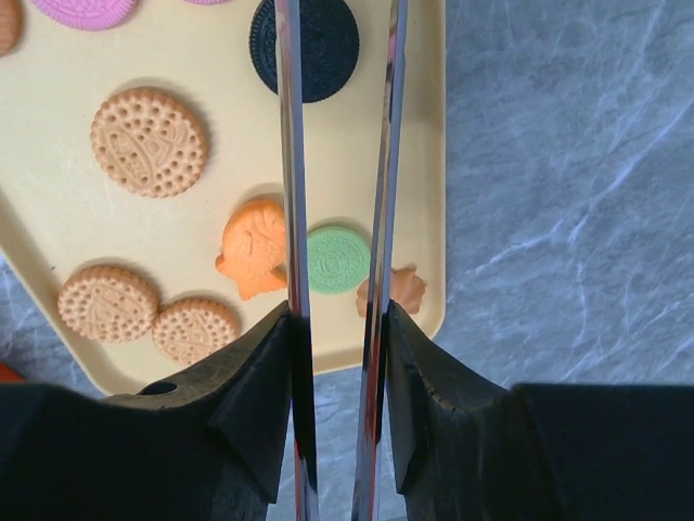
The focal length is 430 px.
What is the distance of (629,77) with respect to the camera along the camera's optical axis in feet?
0.72

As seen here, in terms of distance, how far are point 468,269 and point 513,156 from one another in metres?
0.08

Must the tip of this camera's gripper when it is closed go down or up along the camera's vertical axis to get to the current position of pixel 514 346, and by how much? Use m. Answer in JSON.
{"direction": "down", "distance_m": 0.049}

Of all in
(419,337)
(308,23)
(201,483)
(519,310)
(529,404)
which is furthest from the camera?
(519,310)

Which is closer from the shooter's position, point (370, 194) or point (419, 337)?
point (419, 337)

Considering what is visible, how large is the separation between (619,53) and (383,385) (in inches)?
8.18

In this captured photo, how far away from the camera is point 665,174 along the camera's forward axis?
0.26 meters

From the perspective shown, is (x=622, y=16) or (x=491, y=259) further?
(x=491, y=259)

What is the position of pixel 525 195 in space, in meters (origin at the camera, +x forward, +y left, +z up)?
(0.250, -0.100, 0.037)

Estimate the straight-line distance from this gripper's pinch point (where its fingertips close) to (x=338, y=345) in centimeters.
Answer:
14.4

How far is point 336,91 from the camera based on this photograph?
18.7 cm

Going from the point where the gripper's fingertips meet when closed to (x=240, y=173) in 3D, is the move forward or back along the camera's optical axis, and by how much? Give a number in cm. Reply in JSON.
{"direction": "forward", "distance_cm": 6.2}

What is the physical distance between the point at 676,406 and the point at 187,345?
0.838 feet

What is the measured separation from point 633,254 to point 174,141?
295 mm

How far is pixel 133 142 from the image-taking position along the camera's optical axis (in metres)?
0.19

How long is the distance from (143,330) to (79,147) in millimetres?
104

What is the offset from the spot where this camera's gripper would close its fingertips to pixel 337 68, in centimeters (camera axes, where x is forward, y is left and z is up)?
(3.3, 0.2, 10.0)

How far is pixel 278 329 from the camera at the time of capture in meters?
0.11

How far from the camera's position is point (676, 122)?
0.24m

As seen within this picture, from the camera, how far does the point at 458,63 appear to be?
20.3cm

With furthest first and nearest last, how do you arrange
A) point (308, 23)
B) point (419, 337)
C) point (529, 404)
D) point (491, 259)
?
point (491, 259), point (308, 23), point (419, 337), point (529, 404)

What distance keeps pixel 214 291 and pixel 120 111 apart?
10.7 cm

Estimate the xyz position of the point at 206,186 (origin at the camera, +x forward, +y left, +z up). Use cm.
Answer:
(21.2, 7.4, 3.6)

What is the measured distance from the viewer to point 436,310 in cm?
27.6

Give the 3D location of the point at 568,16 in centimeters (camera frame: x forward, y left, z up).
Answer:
(19.9, -10.1, 11.4)

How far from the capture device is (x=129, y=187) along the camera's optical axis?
197 mm
